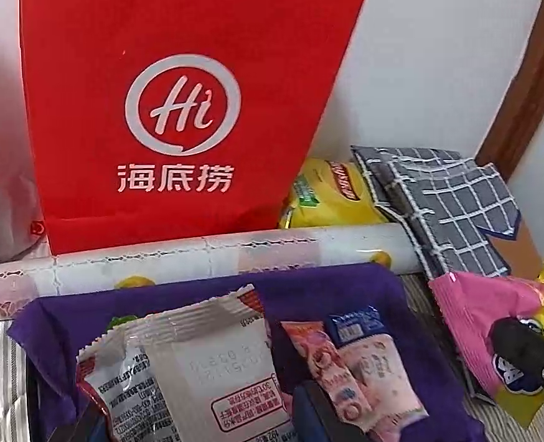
Q: Any idea how far the red paper bag at 178,108 is from the rolled sheet at 153,264? Answer in a sentence.
A: Taking depth into account, the red paper bag at 178,108 and the rolled sheet at 153,264 are 12.0 centimeters apart.
Q: Tell me which of the rolled sheet at 153,264 and the purple fabric bin at 406,347 sits nearer to the lens. Answer in a sentence.
A: Depth-wise, of the rolled sheet at 153,264 and the purple fabric bin at 406,347, the nearer is the rolled sheet.
Q: Which is nearer to the camera, would you say: the yellow packet at 333,195 or the red paper bag at 178,108? Answer in a sentence.
A: Between the yellow packet at 333,195 and the red paper bag at 178,108, the one closer to the camera is the red paper bag.
Q: Let me know the depth of point 335,364. Tell me briefly.
A: The distance between the lens and point 335,364 is 27.8 centimeters.
Q: Kindly provide the distance between the purple fabric bin at 406,347 and the yellow packet at 333,195. Answer in a sentence.
A: The real-world distance between the purple fabric bin at 406,347 and the yellow packet at 333,195 is approximately 18.7 centimeters.
Q: What depth does the camera see point 17,217 at? Tell me briefly.
A: Point 17,217 appears at a camera distance of 29.1 centimeters.
Q: Guess how far the silver snack packet at 196,407 is from the lens. Answer in a sentence.
A: Judging by eye, the silver snack packet at 196,407 is 9.3 centimeters from the camera.
Q: Calculate the distance from point 234,310 to the silver snack packet at 196,407. Answer in a sentence.
A: The actual distance between point 234,310 and the silver snack packet at 196,407 is close to 3.3 centimeters.
